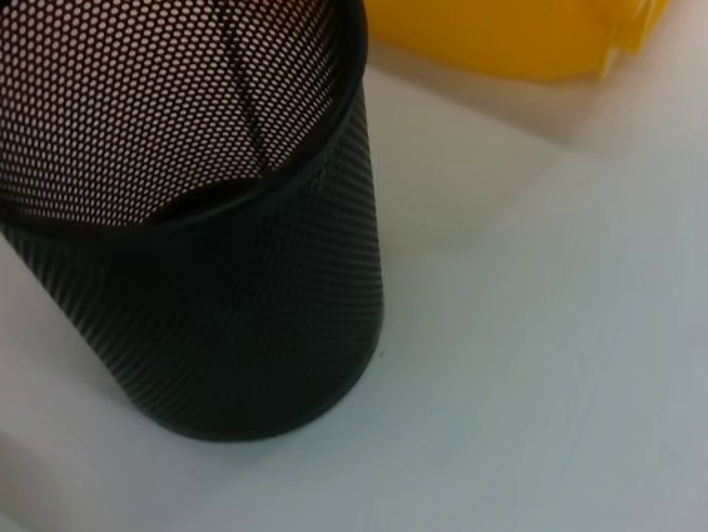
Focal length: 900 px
Camera distance of the spot at (x=650, y=339)?
It's about 242mm away.
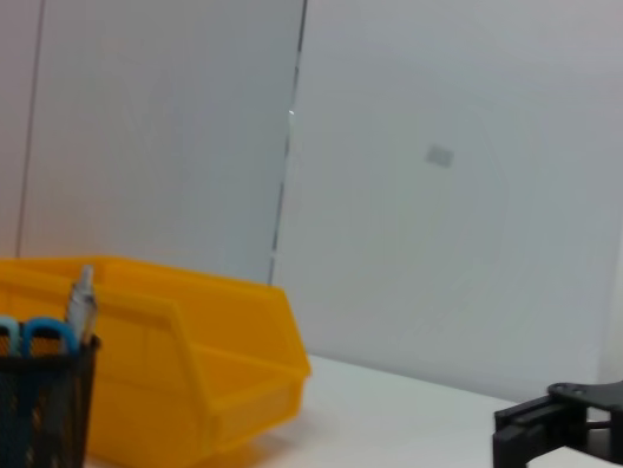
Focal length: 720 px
Camera distance of the spot at (x=594, y=49)?
It's about 779mm away.
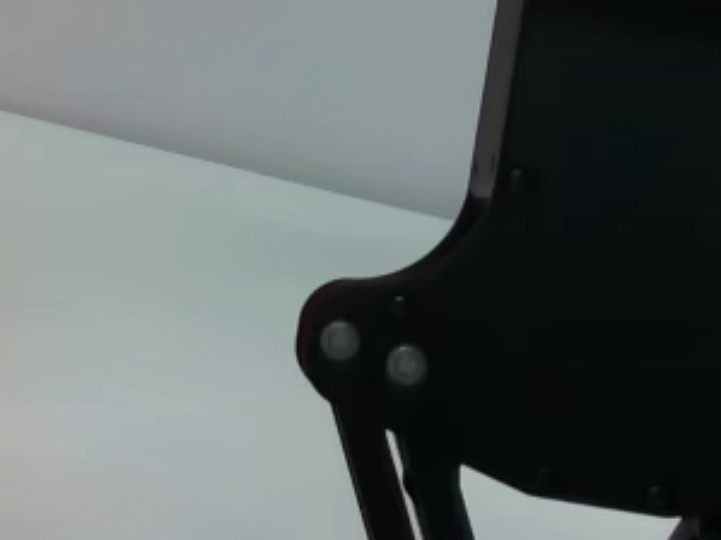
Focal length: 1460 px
Camera distance of the spot at (x=30, y=201)?
It's about 627mm away.
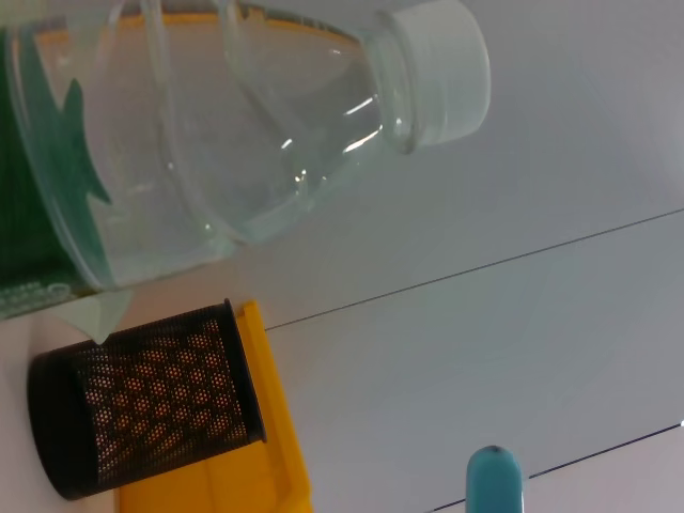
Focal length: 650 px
Camera distance of the spot at (x=348, y=404)?
It's about 663mm away.
